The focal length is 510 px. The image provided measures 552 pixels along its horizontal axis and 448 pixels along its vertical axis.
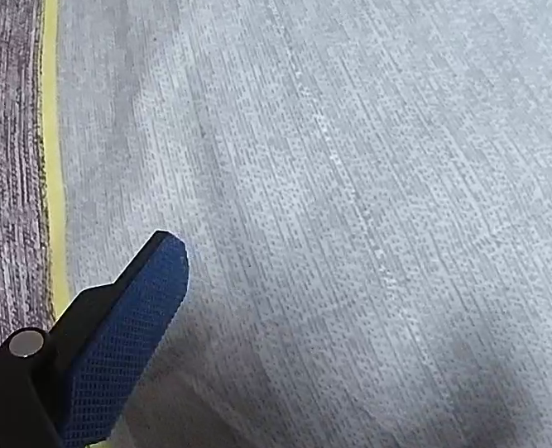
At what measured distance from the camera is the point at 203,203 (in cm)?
20.3

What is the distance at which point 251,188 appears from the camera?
0.660 feet

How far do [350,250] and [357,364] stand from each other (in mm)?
42

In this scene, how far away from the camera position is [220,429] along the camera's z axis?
0.569ft

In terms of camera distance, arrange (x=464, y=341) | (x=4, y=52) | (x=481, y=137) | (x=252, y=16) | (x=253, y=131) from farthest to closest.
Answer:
(x=4, y=52), (x=252, y=16), (x=253, y=131), (x=481, y=137), (x=464, y=341)

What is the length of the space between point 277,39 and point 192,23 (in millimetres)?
46

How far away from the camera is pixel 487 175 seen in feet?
0.598

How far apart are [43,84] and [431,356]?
0.224m

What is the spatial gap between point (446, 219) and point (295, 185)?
5.9cm

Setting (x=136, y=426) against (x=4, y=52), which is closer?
(x=136, y=426)

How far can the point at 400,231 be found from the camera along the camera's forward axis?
0.183 m

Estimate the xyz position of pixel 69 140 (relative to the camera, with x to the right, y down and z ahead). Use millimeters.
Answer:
(-100, -34, 228)

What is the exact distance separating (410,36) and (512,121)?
6.1cm

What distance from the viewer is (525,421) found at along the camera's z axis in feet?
0.502

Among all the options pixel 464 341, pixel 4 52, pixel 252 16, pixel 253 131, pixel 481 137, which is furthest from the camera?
pixel 4 52

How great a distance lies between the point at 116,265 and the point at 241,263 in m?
0.053

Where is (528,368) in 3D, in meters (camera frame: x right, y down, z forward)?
(0.084, 0.055, 0.158)

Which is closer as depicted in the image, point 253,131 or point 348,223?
point 348,223

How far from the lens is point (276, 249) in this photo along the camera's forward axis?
0.626 ft

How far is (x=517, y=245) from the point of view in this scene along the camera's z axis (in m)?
0.172

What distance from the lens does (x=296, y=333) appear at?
179mm

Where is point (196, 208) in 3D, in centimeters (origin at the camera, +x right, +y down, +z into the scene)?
(-3.2, -0.5, 20.3)

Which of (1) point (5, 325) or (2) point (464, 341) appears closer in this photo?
(2) point (464, 341)
